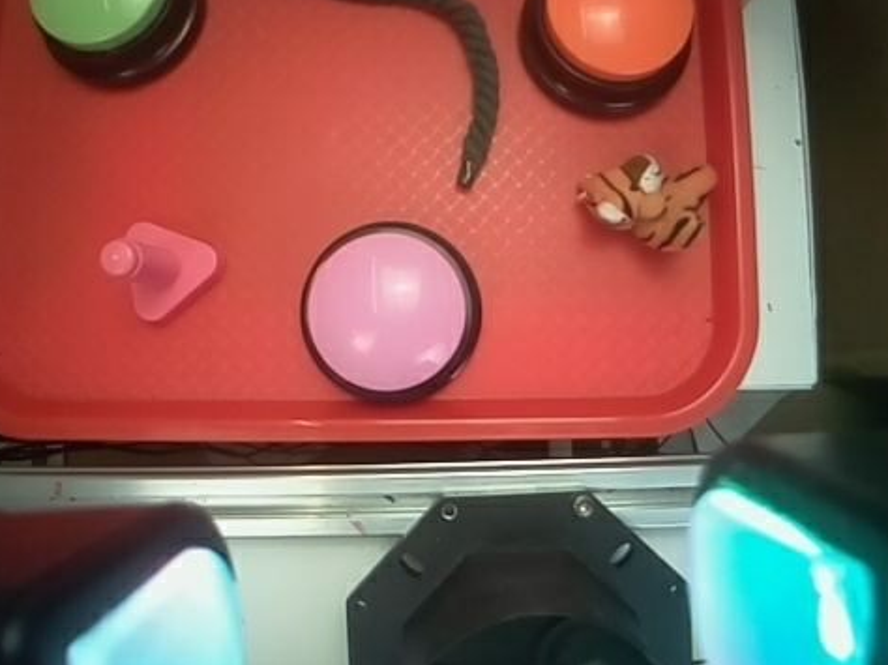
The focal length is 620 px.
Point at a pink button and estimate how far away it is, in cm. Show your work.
Location: (392, 310)
Edge pixels: (302, 312), (480, 312)
Size in pixels = 480 − 302 = 178 px
True size ≈ 7.8 cm
Distance from the camera = focal length × true size / size in pixels = 620 × 7.8 / 178 = 27.2 cm
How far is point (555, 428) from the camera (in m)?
0.290
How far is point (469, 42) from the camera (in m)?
0.307
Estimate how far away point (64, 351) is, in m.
0.295
